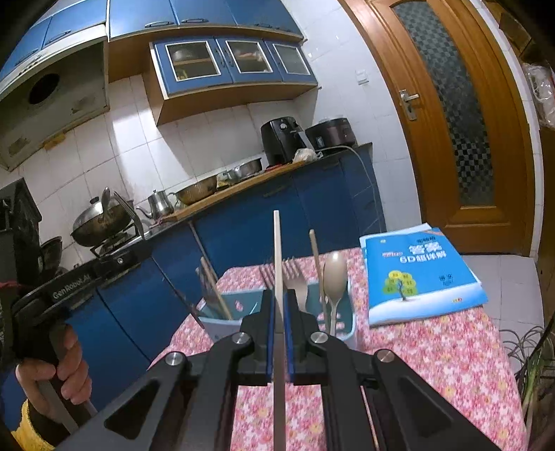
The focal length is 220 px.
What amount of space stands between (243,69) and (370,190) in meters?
1.088

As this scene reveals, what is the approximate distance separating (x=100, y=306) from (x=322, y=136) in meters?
1.412

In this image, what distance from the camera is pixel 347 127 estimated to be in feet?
4.126

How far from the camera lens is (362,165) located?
1262 millimetres

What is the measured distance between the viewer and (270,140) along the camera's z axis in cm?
118.4

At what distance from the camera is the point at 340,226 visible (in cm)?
112.5

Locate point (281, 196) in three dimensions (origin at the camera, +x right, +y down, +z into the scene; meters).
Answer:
(0.017, -0.117, 0.885)

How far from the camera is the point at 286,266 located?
0.240 m

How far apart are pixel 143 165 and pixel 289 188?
784mm

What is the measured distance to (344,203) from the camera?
45.19 inches

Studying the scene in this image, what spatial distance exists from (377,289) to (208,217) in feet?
1.853

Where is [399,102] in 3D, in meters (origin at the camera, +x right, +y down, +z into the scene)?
(0.706, -0.733, 0.977)

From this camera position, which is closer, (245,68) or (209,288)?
(209,288)

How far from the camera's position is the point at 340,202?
112.5 cm

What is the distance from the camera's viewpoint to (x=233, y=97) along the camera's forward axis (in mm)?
1116

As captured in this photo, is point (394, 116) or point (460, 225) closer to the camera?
point (460, 225)

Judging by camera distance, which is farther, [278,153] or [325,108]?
[325,108]
